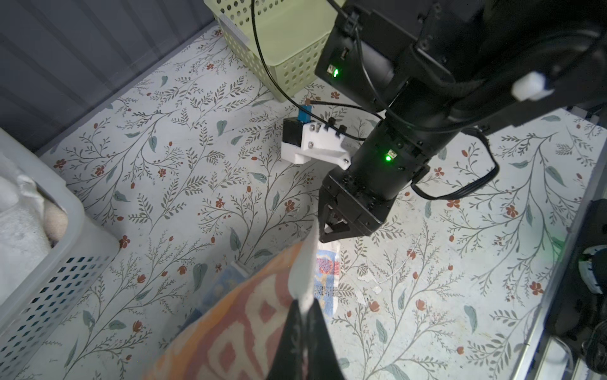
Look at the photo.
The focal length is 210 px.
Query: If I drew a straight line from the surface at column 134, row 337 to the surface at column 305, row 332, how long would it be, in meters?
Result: 0.310 m
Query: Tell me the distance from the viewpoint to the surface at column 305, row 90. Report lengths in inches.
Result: 15.5 in
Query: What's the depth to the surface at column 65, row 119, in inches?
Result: 15.8 in
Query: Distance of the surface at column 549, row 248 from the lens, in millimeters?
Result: 280 mm
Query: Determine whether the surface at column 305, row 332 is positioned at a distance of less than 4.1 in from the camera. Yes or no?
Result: yes
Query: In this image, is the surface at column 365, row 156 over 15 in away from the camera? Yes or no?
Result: no
